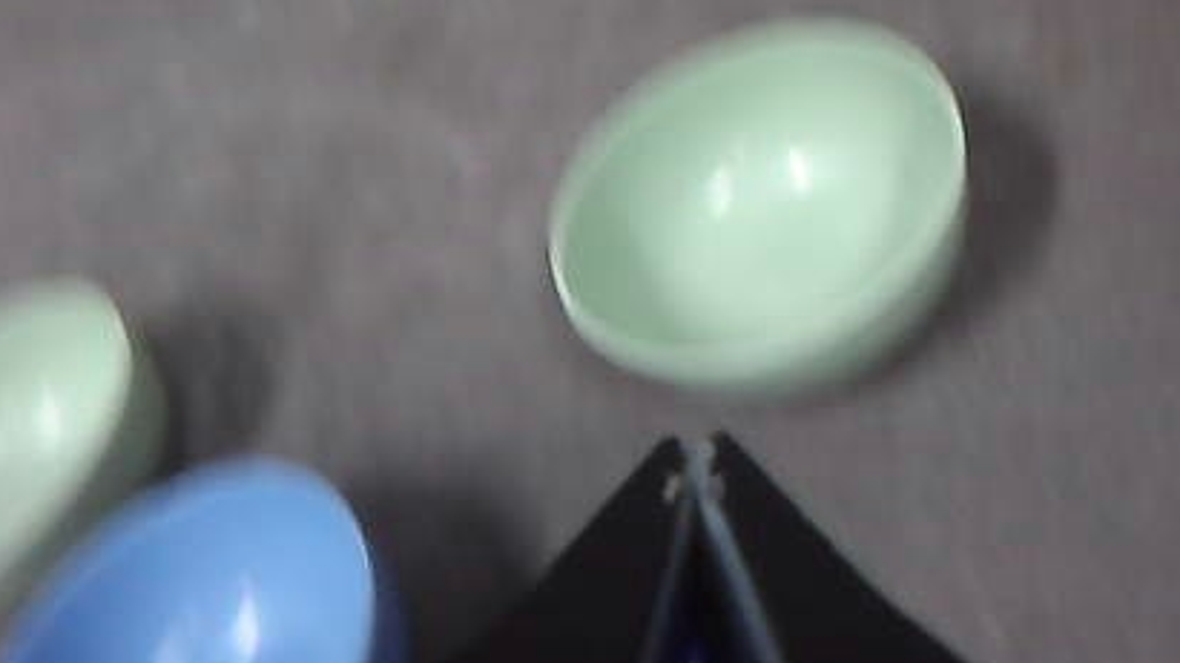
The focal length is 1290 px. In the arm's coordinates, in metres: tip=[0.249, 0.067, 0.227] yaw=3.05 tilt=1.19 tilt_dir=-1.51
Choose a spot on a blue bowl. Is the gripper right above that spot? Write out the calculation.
Blue bowl: at (193, 609)
Spot straight below the gripper: below the image
Gap right in the image ≈ -0.249 m
Gap up in the image ≈ 0.134 m
Image right, in the arm's axes = (cos(yaw), sin(yaw)) = (cos(3.05), sin(3.05)) = (-0.996, 0.091)
Image up, in the arm's axes = (-sin(yaw), cos(yaw)) = (-0.091, -0.996)
Move = gap right × image right + gap up × image up = -0.249 × (-0.996, 0.091) + 0.134 × (-0.091, -0.996) = (0.236, -0.156) m
New position = tip + move = (0.249, 0.067) + (0.236, -0.156) = (0.485, -0.089) m
Length of the move = √(0.236² + (-0.156)²) = 0.283 m
Lined up (within 0.02 m)? 0.283 ≥ 0.02, so no
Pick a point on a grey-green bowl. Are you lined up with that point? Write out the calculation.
Grey-green bowl: at (756, 205)
Spot straight below the gripper: below the image
Gap right in the image ≈ -0.048 m
Gap up in the image ≈ 0.239 m
Image right, in the arm's axes = (cos(yaw), sin(yaw)) = (cos(3.05), sin(3.05)) = (-0.996, 0.091)
Image up, in the arm's axes = (-sin(yaw), cos(yaw)) = (-0.091, -0.996)
Move = gap right × image right + gap up × image up = -0.048 × (-0.996, 0.091) + 0.239 × (-0.091, -0.996) = (0.026, -0.242) m
New position = tip + move = (0.249, 0.067) + (0.026, -0.242) = (0.275, -0.175) m
Length of the move = √(0.026² + (-0.242)²) = 0.243 m
Lined up (within 0.02 m)? 0.243 ≥ 0.02, so no
